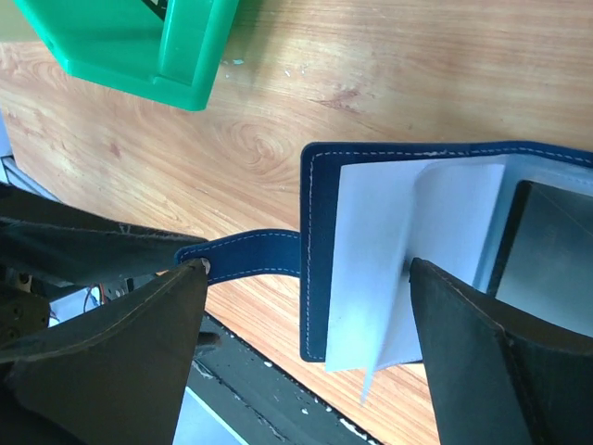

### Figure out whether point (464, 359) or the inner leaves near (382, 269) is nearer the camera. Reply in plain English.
Going with point (464, 359).

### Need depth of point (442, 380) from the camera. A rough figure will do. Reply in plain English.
0.11 m.

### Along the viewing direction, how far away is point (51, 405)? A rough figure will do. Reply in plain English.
About 0.06 m from the camera.

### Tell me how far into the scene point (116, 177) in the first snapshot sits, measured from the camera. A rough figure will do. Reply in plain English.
Roughly 0.39 m.

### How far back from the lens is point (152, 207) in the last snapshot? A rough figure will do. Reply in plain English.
It's roughly 0.36 m from the lens.

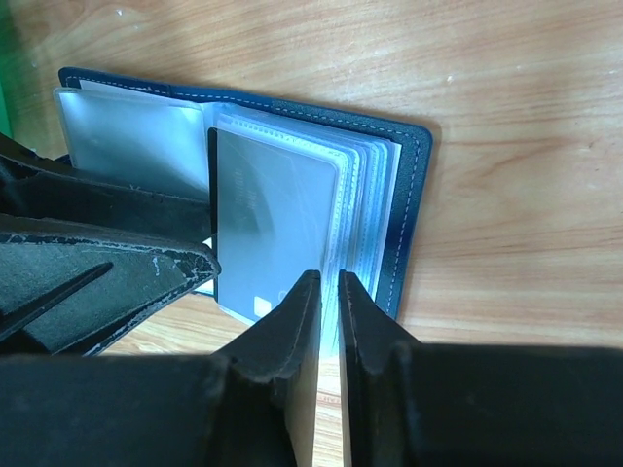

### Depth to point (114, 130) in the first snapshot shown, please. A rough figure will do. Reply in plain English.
0.36 m from the camera.

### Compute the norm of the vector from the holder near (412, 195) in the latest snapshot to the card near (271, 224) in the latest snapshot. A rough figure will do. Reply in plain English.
Around 0.05 m, point to point.

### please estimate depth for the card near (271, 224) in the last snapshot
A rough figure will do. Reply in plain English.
Estimated at 0.16 m.

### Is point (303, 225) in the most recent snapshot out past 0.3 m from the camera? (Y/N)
N.

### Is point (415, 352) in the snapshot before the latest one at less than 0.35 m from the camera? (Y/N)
Y.

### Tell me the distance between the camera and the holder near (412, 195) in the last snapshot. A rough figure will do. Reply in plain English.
The depth is 0.14 m.

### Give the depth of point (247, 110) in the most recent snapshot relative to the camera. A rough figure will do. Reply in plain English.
About 0.16 m from the camera.

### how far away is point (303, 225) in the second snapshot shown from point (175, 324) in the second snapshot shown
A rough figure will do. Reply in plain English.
Looks like 0.14 m.

